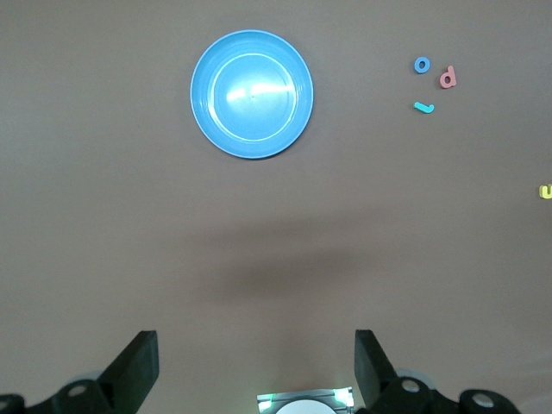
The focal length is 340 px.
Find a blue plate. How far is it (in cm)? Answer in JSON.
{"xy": [252, 95], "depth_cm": 55.3}
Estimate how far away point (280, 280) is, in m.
0.623
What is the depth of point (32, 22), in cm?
53.6
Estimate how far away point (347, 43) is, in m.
0.541
